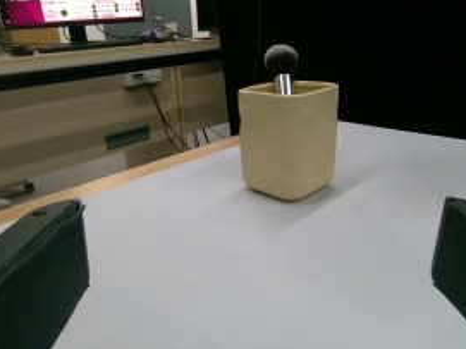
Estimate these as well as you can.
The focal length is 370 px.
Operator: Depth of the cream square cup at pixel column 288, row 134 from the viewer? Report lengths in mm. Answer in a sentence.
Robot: The z-distance from the camera to the cream square cup at pixel column 288, row 134 is 351 millimeters.
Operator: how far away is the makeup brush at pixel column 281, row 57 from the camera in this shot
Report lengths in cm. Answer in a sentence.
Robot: The camera is separated from the makeup brush at pixel column 281, row 57 by 40.3 centimeters.
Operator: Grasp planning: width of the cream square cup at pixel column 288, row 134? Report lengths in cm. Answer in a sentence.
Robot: For the cream square cup at pixel column 288, row 134, the width is 9.7 centimeters.
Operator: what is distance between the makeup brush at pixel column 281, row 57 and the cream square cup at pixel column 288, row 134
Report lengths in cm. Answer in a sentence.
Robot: The direct distance between the makeup brush at pixel column 281, row 57 and the cream square cup at pixel column 288, row 134 works out to 10.5 centimeters.
